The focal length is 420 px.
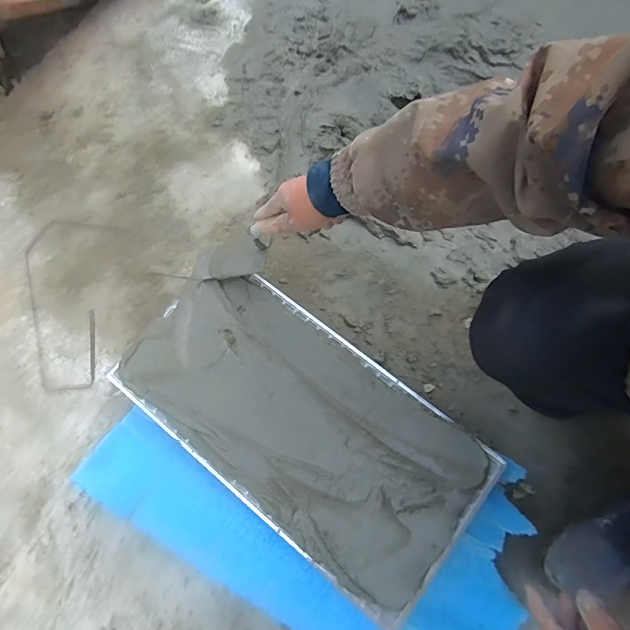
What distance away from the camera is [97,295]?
84.7 cm

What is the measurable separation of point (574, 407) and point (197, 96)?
0.99 m

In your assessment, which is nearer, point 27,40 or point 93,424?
point 93,424

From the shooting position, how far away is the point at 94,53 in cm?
106.6

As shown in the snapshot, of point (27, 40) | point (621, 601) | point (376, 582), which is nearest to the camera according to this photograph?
point (376, 582)

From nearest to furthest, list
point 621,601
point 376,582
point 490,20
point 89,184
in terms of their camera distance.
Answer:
point 376,582 → point 621,601 → point 490,20 → point 89,184

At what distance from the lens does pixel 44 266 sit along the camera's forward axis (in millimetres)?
866

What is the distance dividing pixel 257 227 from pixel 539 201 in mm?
400

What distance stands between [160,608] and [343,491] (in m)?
0.38

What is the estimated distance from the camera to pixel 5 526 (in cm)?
72.5

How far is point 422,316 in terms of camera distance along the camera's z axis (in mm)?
803

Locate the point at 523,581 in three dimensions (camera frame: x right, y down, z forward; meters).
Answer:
(0.337, 0.432, 0.672)

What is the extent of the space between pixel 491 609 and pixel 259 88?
1.12 metres

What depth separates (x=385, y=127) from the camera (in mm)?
410

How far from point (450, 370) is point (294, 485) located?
35.0cm

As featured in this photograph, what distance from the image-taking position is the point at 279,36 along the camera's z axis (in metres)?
1.03

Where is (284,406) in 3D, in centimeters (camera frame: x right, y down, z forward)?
(-4.9, 14.8, 67.1)

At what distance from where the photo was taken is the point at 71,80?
1043mm

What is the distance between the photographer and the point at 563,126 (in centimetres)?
27.0

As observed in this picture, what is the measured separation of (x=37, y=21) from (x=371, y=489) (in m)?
1.46

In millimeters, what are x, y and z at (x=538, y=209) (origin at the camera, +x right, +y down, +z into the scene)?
(169, -80, 323)

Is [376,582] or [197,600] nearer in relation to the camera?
[376,582]

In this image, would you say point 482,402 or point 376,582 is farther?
point 482,402
